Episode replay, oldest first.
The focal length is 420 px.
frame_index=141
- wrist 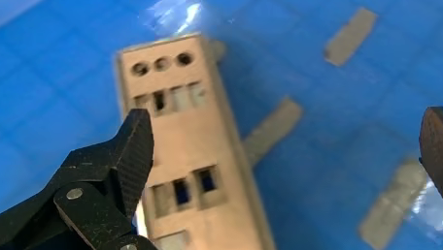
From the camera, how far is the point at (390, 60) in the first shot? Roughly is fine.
233 mm.
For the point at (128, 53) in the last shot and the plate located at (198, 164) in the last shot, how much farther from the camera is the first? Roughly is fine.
31 mm.
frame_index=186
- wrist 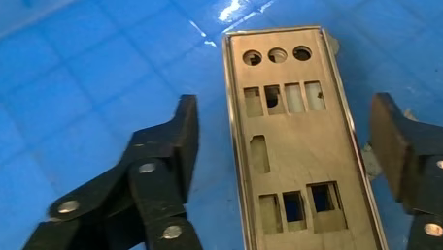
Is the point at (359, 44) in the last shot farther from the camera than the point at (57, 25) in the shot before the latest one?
No.
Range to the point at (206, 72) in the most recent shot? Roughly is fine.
216 mm.
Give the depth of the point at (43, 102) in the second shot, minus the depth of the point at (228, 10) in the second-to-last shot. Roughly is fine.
-47 mm.
